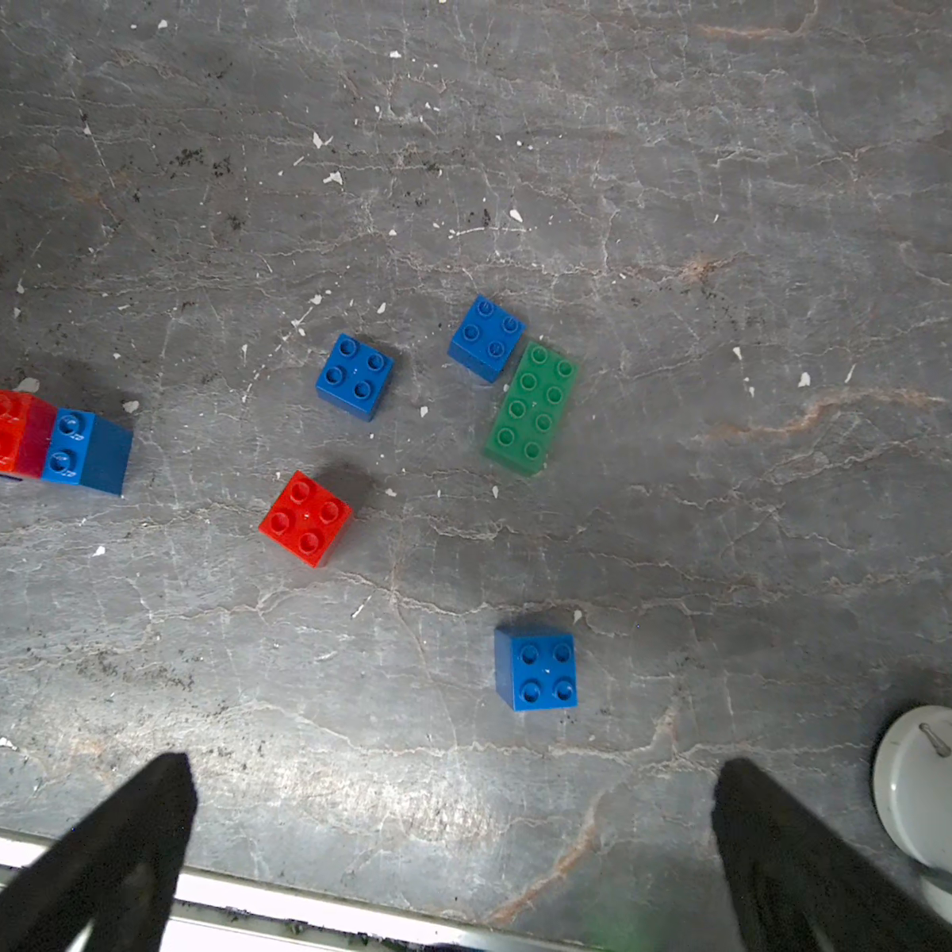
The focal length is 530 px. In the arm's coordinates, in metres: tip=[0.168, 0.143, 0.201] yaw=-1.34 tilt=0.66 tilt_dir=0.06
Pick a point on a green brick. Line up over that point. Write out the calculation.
Green brick: at (544, 378)
Spot straight below the gripper: (415, 648)
Error right in the image ≈ 0.067 m
Error up in the image ≈ 0.136 m
Image right, in the arm's axes = (cos(yaw), sin(yaw)) = (cos(-1.34), sin(-1.34)) = (0.229, -0.973)
Image up, in the arm's axes = (-sin(yaw), cos(yaw)) = (0.973, 0.229)
Move = error right · image right + error up · image up = 0.067 · (0.229, -0.973) + 0.136 · (0.973, 0.229) = (0.148, -0.034) m
New position = tip + move = (0.168, 0.143) + (0.148, -0.034) = (0.316, 0.109) m
Distance to move = √(0.148² + (-0.034)²) = 0.152 m
Lined up before moving (within 0.02 m)? 0.152 ≥ 0.02, so no
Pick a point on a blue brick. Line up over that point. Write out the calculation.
Blue brick: at (354, 378)
Spot straight below the gripper: (415, 648)
Error right in the image ≈ -0.036 m
Error up in the image ≈ 0.131 m
Image right, in the arm's axes = (cos(yaw), sin(yaw)) = (cos(-1.34), sin(-1.34)) = (0.229, -0.973)
Image up, in the arm's axes = (-sin(yaw), cos(yaw)) = (0.973, 0.229)
Move = error right · image right + error up · image up = -0.036 · (0.229, -0.973) + 0.131 · (0.973, 0.229) = (0.119, 0.065) m
New position = tip + move = (0.168, 0.143) + (0.119, 0.065) = (0.287, 0.208) m
Distance to move = √(0.119² + 0.065²) = 0.136 m
Lined up before moving (within 0.02 m)? 0.136 ≥ 0.02, so no
